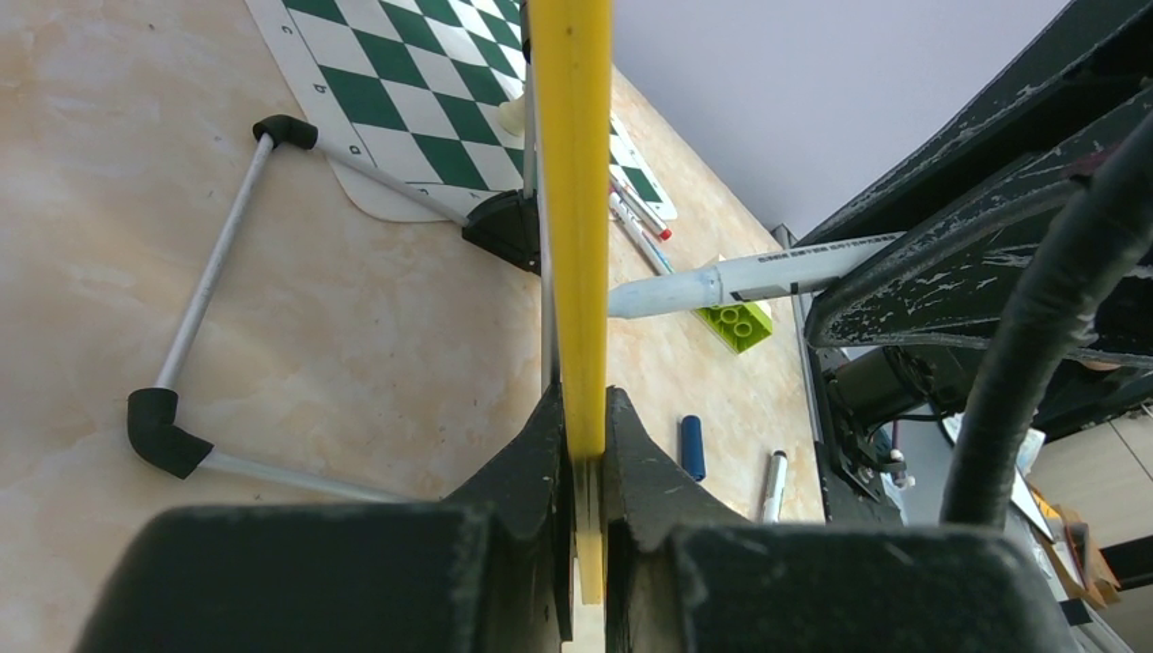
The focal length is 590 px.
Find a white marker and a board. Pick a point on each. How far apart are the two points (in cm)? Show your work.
White marker: at (798, 271), depth ≈ 13.0 cm
Board: at (401, 68), depth ≈ 33.3 cm
Gap across the image ≈ 20.4 cm
Depth gap = 33.3 - 13.0 = 20.3 cm
Total distance = √(gap across the image² + depth gap²) = √(20.4² + 20.3²) = 28.8 cm
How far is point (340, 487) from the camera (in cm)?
18.1
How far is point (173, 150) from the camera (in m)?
0.204
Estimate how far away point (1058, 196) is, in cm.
10.5
